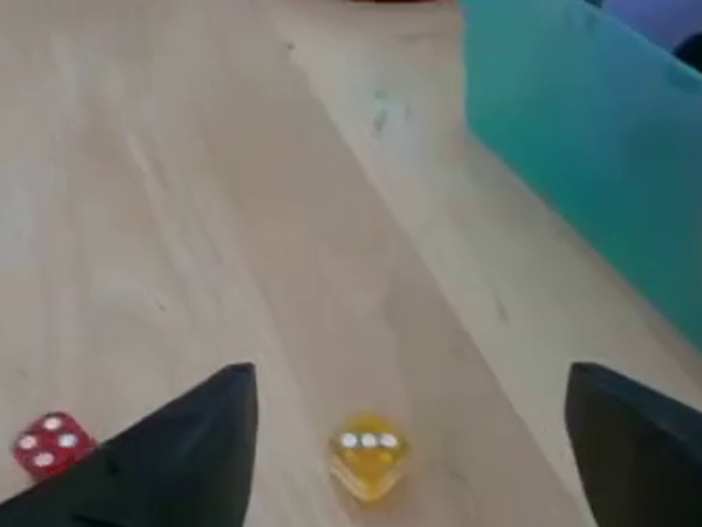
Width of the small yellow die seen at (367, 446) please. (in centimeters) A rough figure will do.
Just about 2 cm.
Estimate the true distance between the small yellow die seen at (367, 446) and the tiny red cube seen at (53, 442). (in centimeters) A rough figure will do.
That's roughly 7 cm.
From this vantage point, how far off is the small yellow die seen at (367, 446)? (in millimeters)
It's about 160 mm away.
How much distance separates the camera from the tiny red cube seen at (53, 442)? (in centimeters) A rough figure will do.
I'd estimate 16 cm.
